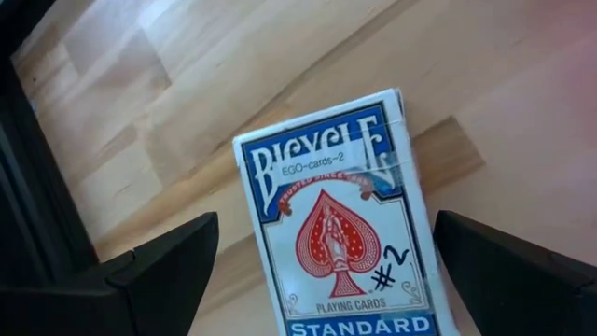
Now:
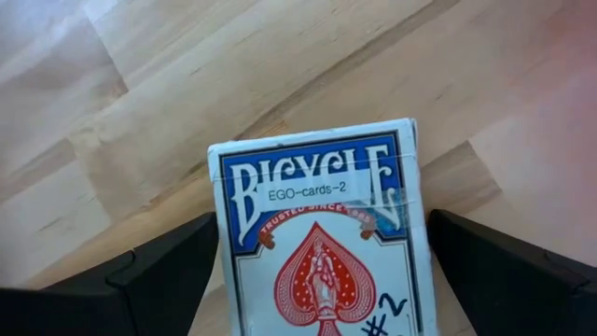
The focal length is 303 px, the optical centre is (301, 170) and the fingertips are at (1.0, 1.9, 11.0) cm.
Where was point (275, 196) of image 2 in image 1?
[287, 171]
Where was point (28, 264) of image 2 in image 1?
[108, 220]
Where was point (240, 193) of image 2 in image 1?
[260, 172]
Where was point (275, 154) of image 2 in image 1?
[283, 137]
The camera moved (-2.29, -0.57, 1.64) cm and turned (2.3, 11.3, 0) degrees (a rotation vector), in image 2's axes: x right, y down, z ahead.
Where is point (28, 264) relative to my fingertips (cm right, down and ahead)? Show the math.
In image 1: (108, 220)
Lens distortion: small
Without the rotation = (108, 220) rotated by (-2.3, -11.3, 0) degrees = (8, 242)
Disparity in y = 242 − 264 = -22 px
Pixels from centre = 242 − 170 = 72 px
Depth = (focal length × move down − pixels from centre × move ahead) ÷ disparity = (303 × (-0.57) − 72 × 1.64) ÷ (-22) = (-172.71 − 118.08) ÷ (-22) = -290.79 ÷ (-22) = 13.2 cm
Right of the camera = (x − centre x) × depth ÷ focal length = (28 − 301) × 13.2 ÷ 303 = -11.9 cm
Down from the camera = (y − centre y) × depth ÷ focal length = (264 − 170) × 13.2 ÷ 303 = 4.1 cm
From the fingertips = (right, down, depth) − fingertips = (-11.9, 4.1, 13.2) − (1.0, 1.9, 11.0) = (-12.9, 2.2, 2.2) cm
Between the fingers? no
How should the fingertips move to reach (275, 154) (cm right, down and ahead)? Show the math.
In image 1: (283, 137)
Lens distortion: small
Without the rotation = (283, 137) rotated by (-2.3, -11.3, 0) degrees = (222, 148)
Disparity in x = 222 − 275 = -53 px
Pixels from centre = 222 − 301 = -79 px
Depth = (focal length × move right − pixels from centre × move ahead) ÷ disparity = (303 × (-2.29) − (-79) × 1.64) ÷ (-53) = (-693.87 − (-129.56)) ÷ (-53) = -564.31 ÷ (-53) = 10.6 cm
Right of the camera = (x − centre x) × depth ÷ focal length = (275 − 301) × 10.6 ÷ 303 = -0.9 cm
Down from the camera = (y − centre y) × depth ÷ focal length = (154 − 170) × 10.6 ÷ 303 = -0.6 cm
From the fingertips = (right, down, depth) − fingertips = (-0.9, -0.6, 10.6) − (1.0, 1.9, 11.0) = (-1.9, -2.5, -0.4) cm
Between the fingers? no
